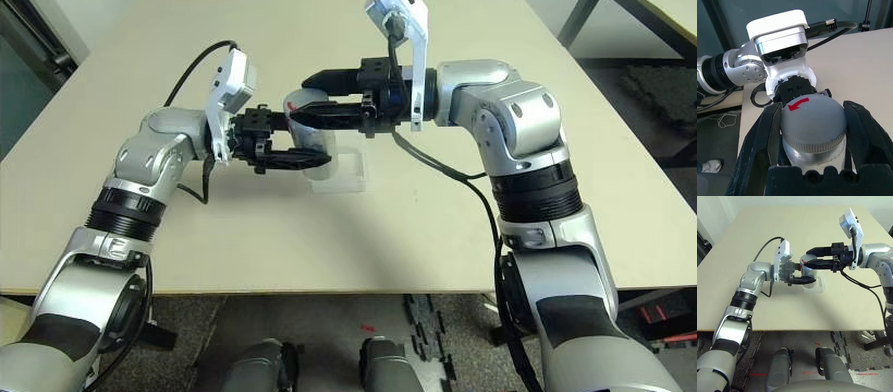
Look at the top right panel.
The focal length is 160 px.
Prompt: Which has the lower depth value, the red arrow at (x=797, y=103) or the spot at (x=878, y=135)?
A: the red arrow at (x=797, y=103)
B: the spot at (x=878, y=135)
Response: B

Prompt: From this vantage point, how far off is the spot at (x=759, y=135)?
A: 5.4 cm
B: 8.5 cm
Response: B

Prompt: So how far away from us is the spot at (x=808, y=174) in this picture?
A: 4.2 cm
B: 13.3 cm
C: 6.2 cm
D: 9.1 cm
Response: C

Prompt: depth from camera for the spot at (x=773, y=125)
A: 1.1 cm
B: 9.5 cm
C: 2.2 cm
D: 4.6 cm
Response: B

Prompt: Give the depth of the spot at (x=788, y=118) relative to the camera.
A: 11.6 cm
B: 20.9 cm
Response: A

